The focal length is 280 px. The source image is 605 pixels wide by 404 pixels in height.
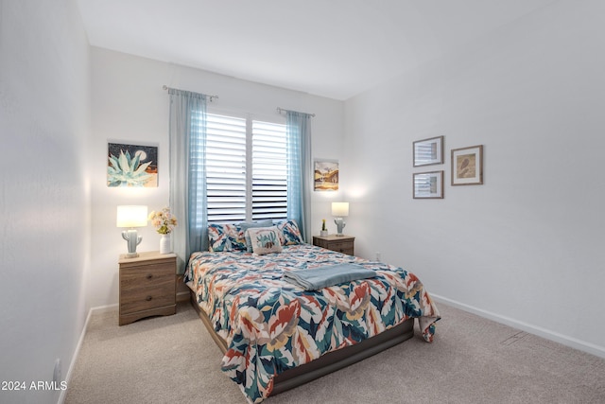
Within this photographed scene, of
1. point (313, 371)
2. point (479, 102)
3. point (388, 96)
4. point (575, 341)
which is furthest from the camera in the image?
point (388, 96)

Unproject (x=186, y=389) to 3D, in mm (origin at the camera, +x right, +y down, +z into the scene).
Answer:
(-809, 1308, 1967)

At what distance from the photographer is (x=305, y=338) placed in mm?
1926

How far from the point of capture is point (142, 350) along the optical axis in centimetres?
246

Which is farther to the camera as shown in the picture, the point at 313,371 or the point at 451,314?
the point at 451,314

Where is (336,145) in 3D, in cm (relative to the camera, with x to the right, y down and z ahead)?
(61, -103, 511)

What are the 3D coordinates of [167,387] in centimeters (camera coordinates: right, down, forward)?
(-95, 131, 198)

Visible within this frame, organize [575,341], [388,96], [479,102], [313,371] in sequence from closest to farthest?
1. [313,371]
2. [575,341]
3. [479,102]
4. [388,96]

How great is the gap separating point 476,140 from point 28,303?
395cm

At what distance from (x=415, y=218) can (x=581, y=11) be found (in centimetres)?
254

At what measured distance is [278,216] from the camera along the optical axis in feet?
14.6

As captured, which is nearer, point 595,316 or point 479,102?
point 595,316

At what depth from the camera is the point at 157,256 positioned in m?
3.15

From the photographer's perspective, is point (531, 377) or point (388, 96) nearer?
point (531, 377)

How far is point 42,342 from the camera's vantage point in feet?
4.76

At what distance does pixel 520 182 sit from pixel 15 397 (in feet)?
12.7

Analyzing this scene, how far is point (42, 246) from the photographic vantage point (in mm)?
1486

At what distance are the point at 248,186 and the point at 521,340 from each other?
357 cm

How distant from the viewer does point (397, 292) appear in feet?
8.07

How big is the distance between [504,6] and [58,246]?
164 inches

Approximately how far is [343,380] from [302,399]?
1.17ft

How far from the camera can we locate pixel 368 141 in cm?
470

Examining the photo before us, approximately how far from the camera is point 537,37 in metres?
2.72
